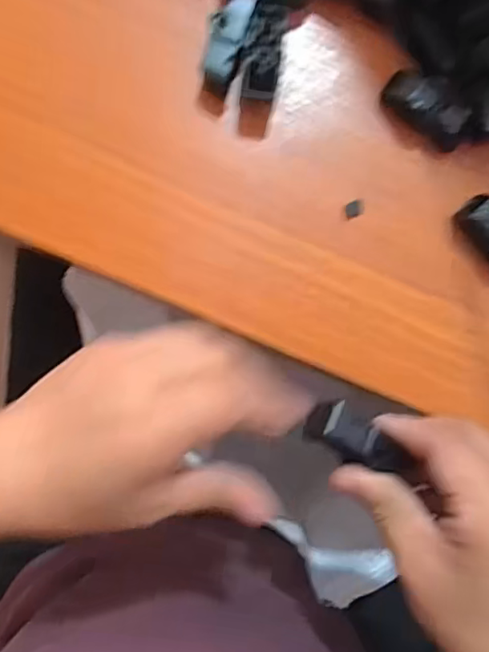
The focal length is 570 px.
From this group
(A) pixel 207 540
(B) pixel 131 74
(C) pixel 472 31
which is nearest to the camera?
(C) pixel 472 31

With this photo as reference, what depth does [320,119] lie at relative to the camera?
29.1 centimetres

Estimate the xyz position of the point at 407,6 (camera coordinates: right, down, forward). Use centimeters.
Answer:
(7.7, -15.1, 28.1)

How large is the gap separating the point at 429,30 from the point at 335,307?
138 mm

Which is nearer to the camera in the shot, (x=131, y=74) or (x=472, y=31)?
(x=472, y=31)

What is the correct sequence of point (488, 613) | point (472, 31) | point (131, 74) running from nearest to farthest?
point (488, 613) < point (472, 31) < point (131, 74)

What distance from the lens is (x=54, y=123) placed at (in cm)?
29.6

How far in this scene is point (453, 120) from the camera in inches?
10.91

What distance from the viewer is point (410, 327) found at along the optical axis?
0.281 m

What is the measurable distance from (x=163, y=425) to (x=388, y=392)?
0.124 metres

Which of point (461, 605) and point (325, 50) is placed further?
point (325, 50)

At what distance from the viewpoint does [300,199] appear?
28.8 centimetres

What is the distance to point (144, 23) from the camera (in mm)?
300

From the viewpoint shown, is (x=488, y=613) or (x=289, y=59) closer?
(x=488, y=613)

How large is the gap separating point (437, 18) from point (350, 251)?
0.115 m

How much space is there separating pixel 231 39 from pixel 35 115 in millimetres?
105

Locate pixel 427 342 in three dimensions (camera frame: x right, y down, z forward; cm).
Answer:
(9.0, 0.8, 28.1)

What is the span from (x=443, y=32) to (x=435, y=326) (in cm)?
13.9

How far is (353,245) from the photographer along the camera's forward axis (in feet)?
0.935

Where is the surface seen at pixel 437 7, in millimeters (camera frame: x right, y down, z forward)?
(90, -148, 277)

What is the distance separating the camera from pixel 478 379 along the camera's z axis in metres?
0.283

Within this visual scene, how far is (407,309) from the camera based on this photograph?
282 mm

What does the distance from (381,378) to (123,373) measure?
0.425 feet
